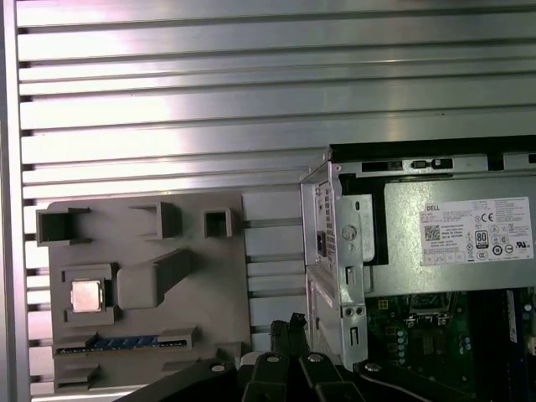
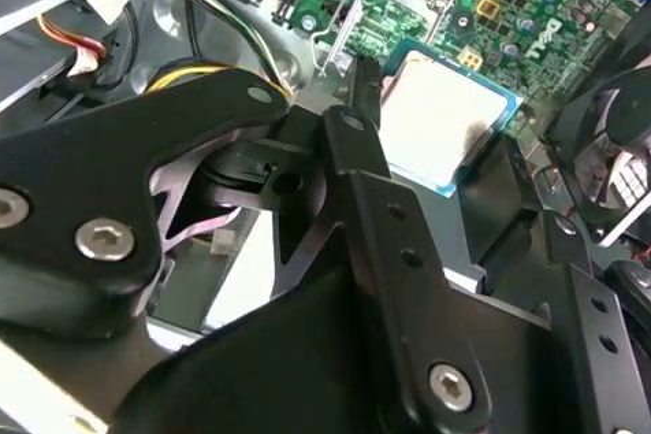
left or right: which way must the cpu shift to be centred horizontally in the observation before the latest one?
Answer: right
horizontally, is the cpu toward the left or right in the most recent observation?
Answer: right
